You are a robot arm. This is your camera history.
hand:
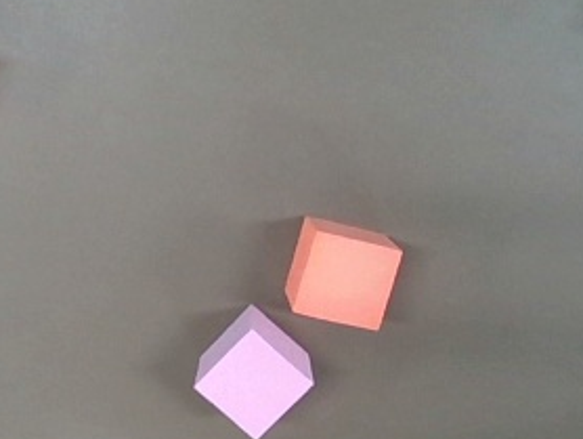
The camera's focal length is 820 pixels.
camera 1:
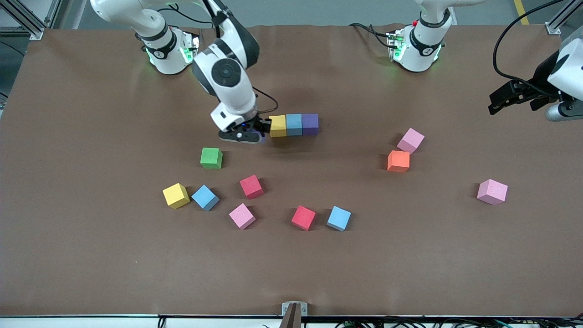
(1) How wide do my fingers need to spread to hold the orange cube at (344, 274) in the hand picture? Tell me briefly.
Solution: Maybe 7.2cm.
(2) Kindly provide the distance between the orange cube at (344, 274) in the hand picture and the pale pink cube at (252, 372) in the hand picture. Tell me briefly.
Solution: Approximately 9.4cm.
